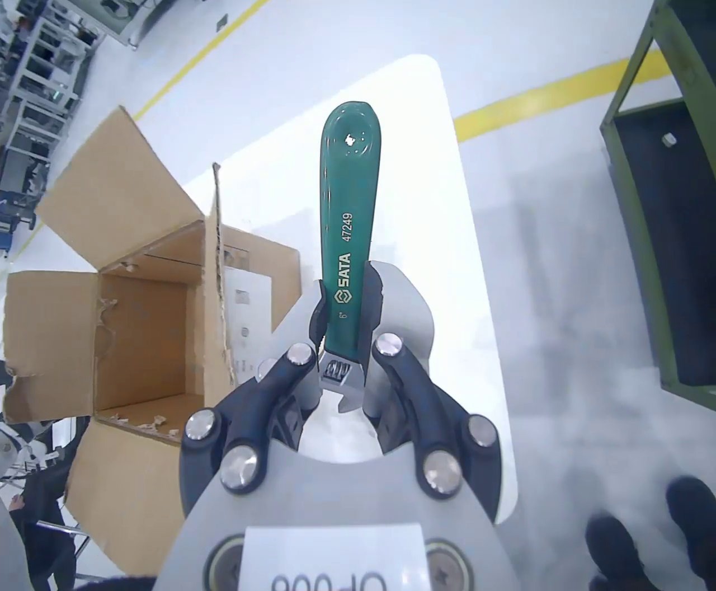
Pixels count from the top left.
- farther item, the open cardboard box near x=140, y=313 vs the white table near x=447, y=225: the open cardboard box
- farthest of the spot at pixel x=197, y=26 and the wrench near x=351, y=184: the spot at pixel x=197, y=26
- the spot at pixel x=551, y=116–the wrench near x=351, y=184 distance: 104.7 cm
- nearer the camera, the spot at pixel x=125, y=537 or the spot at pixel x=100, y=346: the spot at pixel x=125, y=537
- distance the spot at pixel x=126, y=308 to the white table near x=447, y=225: 57.5 cm
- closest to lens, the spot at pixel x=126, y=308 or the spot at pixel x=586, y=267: the spot at pixel x=126, y=308
